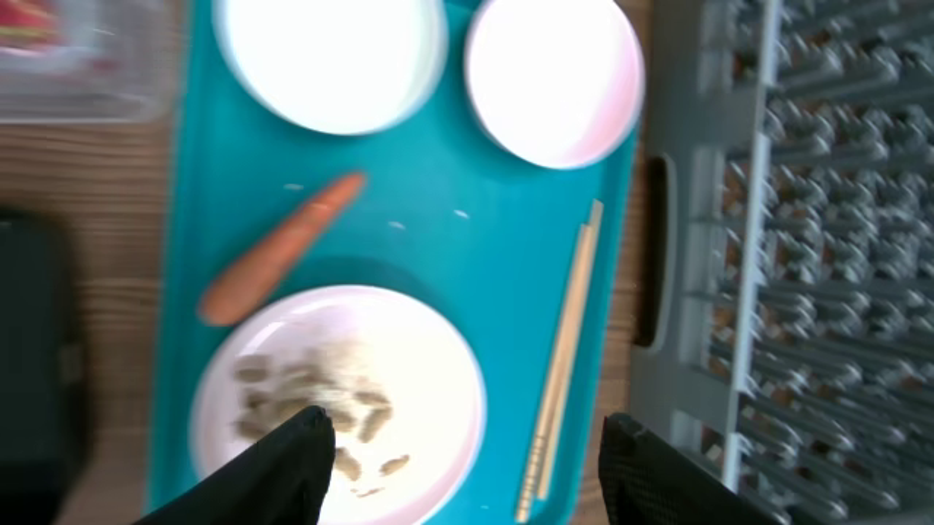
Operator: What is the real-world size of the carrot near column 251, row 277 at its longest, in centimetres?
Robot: 12.7
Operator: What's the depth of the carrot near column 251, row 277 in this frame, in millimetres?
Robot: 282
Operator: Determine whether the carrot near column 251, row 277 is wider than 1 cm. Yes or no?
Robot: Yes.
